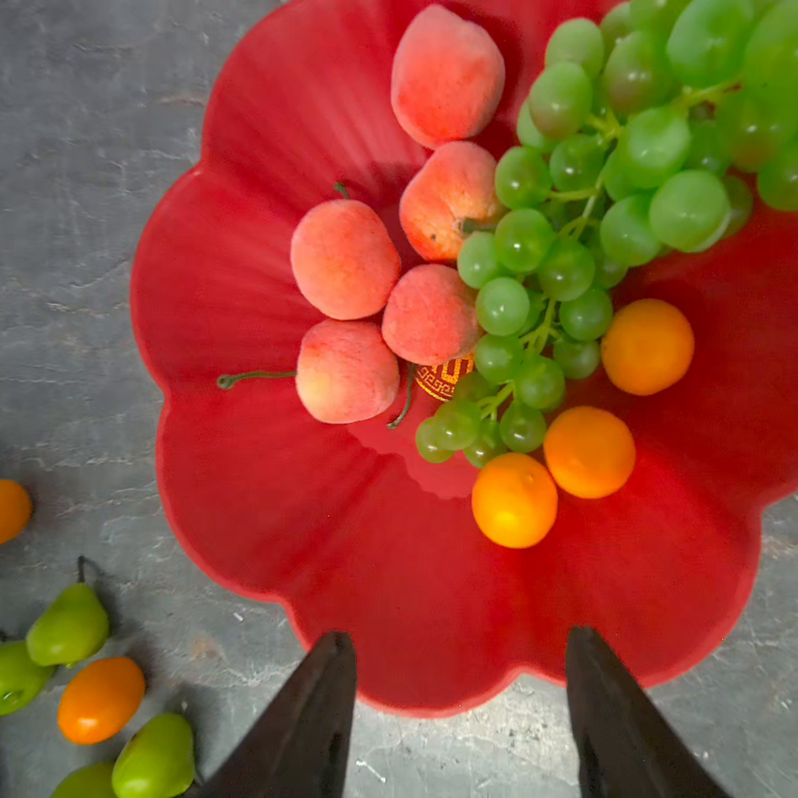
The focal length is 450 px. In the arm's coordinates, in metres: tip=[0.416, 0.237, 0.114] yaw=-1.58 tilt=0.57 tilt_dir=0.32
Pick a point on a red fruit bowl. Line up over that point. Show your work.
Red fruit bowl: pixel (309, 511)
Where the gripper would land: (505, 552)
Error right in the picture ≈ -0.081 m
Error up in the picture ≈ 0.012 m
Picture right, in the arm's axes = (cos(yaw), sin(yaw)) = (cos(-1.58), sin(-1.58)) = (-0.009, -1.000)
Picture up, in the arm's axes = (-sin(yaw), cos(yaw)) = (1.000, -0.009)
Move = error right · picture right + error up · picture up = -0.081 · (-0.009, -1.000) + 0.012 · (1.000, -0.009) = (0.013, 0.081) m
New position = tip + move = (0.416, 0.237) + (0.013, 0.081) = (0.429, 0.318) m
Length of the move = √(0.013² + 0.081²) = 0.082 m
Lined up before the move (within 0.02 m)? 0.082 ≥ 0.02, so no
